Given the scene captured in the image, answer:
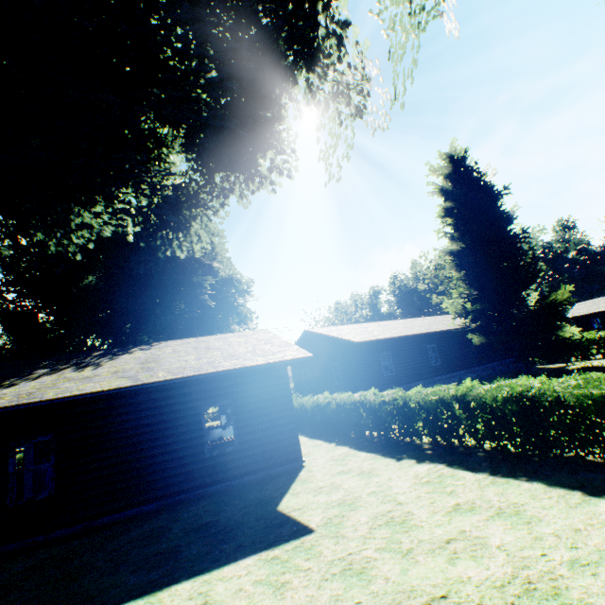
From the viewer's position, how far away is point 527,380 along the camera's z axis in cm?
772

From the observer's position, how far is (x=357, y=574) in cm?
445

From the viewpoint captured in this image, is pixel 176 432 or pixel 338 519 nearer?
pixel 338 519

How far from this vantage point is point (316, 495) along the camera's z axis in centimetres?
766

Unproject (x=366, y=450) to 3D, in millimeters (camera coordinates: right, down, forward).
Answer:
(2304, 5341, 10922)

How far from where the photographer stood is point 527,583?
371 cm

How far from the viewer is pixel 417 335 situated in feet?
72.7

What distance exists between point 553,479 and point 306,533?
16.8ft

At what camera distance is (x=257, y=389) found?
35.0 ft

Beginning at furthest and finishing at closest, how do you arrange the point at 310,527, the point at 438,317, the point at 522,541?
the point at 438,317, the point at 310,527, the point at 522,541

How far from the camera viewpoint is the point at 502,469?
7.12 meters

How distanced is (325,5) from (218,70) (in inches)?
149

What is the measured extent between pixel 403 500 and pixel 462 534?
1712 millimetres

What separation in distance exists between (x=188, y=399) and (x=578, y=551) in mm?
9491

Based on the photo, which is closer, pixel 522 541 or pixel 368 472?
pixel 522 541

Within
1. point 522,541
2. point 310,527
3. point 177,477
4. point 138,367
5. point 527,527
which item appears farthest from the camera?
point 138,367

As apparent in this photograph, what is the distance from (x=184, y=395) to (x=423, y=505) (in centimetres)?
744

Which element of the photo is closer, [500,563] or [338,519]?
[500,563]

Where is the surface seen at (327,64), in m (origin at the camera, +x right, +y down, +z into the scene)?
(0.83, -7.85, 9.99)

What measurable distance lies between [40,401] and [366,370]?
17.1m

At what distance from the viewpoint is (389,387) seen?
21062 mm

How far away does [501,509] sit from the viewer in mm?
5422

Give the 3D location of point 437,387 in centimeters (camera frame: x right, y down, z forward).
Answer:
(459, 288, 1030)
